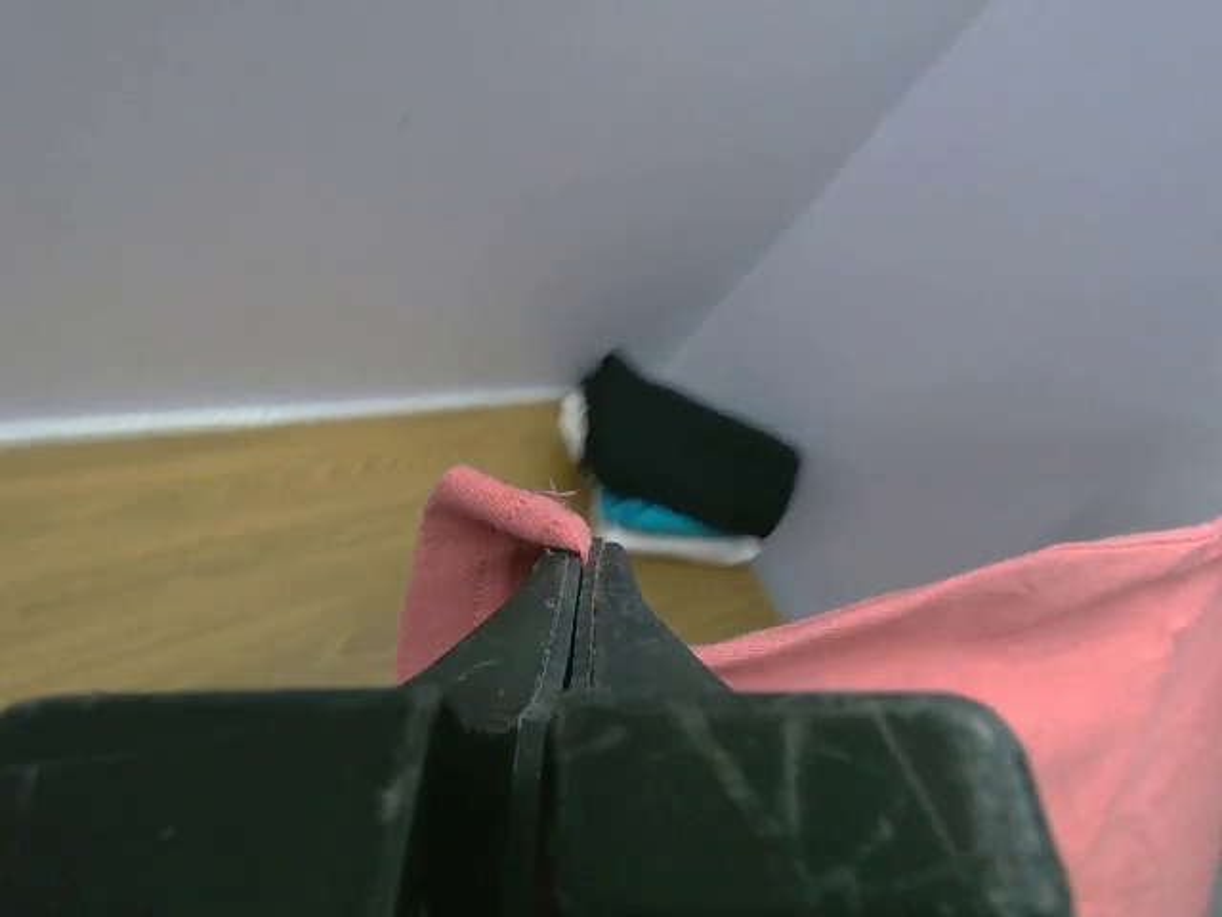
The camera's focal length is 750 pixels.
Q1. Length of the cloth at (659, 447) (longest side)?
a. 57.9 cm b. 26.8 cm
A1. b. 26.8 cm

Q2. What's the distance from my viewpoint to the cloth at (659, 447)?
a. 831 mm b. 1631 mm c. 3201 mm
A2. a. 831 mm

